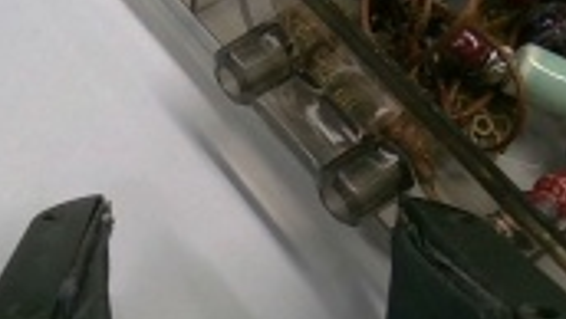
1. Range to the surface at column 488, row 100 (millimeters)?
Around 119 millimeters.
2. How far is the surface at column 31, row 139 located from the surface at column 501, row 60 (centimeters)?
Around 7.8 centimeters.
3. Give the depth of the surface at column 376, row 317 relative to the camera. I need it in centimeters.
Around 11.6 centimeters.
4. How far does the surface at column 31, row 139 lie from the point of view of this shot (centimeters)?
Around 12.0 centimeters.
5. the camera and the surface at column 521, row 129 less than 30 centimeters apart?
Yes.
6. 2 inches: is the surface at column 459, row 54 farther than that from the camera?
Yes.
